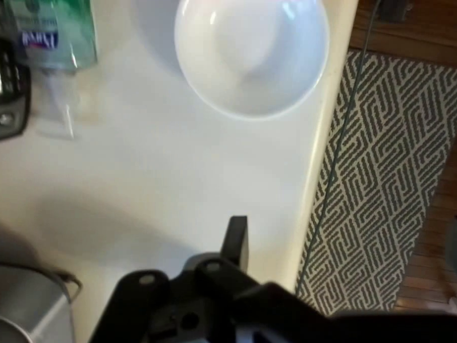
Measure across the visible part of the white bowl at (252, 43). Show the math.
Actual size ≈ 13.3 cm
Edge pixels: (178, 59), (326, 59)
Apparent size = 326 - 178 = 148 px
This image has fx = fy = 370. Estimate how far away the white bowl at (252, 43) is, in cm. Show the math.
Distance from the camera = focal length × actual size / apparent size = 370 × 13.3 / 148 = 33.2 cm
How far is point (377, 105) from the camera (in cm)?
127.5
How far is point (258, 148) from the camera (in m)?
0.404
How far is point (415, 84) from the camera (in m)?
1.241
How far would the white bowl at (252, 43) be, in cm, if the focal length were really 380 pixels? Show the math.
Distance from the camera = focal length × actual size / apparent size = 380 × 13.3 / 148 = 34.1 cm
